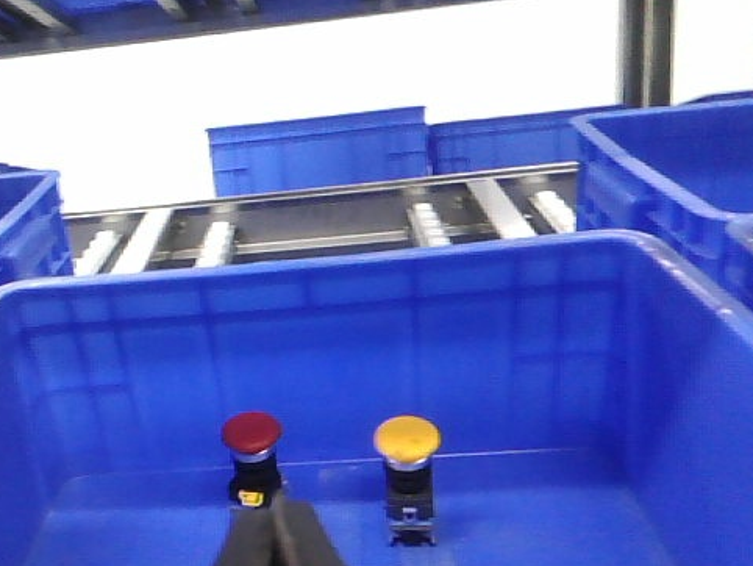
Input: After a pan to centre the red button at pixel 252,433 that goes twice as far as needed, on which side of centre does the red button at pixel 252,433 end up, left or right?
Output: Right.
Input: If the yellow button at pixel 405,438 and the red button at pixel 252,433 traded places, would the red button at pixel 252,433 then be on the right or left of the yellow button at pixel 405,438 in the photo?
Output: Right.
